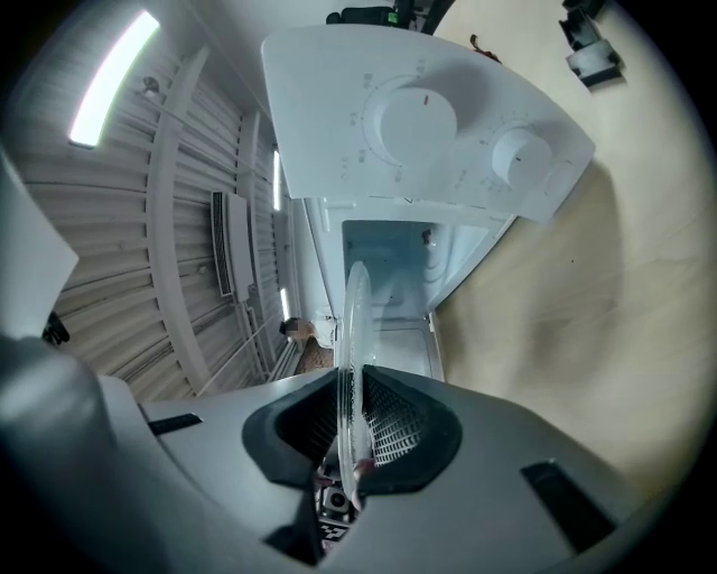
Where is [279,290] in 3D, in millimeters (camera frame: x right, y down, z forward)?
(-1993, 135, 4058)

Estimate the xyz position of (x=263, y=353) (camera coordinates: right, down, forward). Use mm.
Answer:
(-1939, 1402, 3083)

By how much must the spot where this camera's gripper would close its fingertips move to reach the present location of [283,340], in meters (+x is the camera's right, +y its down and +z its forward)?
(-1.976, 1.409, 4.092)

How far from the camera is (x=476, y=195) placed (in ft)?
0.33

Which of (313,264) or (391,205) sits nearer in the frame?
(391,205)

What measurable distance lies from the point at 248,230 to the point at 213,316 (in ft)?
5.07

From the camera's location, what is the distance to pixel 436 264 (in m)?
0.33

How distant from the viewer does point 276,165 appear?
282.0 cm

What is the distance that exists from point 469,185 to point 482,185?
1.0cm

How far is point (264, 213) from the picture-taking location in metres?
3.17

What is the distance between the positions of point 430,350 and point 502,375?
0.625 ft

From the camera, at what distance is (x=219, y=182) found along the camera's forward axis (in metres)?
1.93

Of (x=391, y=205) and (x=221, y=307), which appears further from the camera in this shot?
(x=221, y=307)

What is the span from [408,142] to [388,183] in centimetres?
3.3

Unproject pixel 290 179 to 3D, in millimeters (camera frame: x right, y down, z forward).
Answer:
(-41, -64, 89)

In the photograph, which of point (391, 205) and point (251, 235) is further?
point (251, 235)

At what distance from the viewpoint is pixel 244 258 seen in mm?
2427

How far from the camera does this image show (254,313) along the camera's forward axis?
117.37 inches

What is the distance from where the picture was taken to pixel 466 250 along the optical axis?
221 millimetres

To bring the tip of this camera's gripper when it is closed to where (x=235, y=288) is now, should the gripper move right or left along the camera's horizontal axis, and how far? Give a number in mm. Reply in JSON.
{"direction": "left", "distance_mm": 1852}

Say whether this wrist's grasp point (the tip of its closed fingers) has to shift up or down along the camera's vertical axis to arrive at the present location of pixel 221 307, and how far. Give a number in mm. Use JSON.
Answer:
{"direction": "down", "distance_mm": 298}

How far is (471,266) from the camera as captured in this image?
23.2 cm

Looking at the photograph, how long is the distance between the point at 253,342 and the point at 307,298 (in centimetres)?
182.2

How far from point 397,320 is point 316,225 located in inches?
12.49

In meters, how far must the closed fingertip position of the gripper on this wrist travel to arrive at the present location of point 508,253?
0.24

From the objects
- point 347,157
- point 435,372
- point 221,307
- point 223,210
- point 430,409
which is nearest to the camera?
point 430,409

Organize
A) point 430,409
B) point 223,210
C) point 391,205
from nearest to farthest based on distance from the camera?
1. point 430,409
2. point 391,205
3. point 223,210
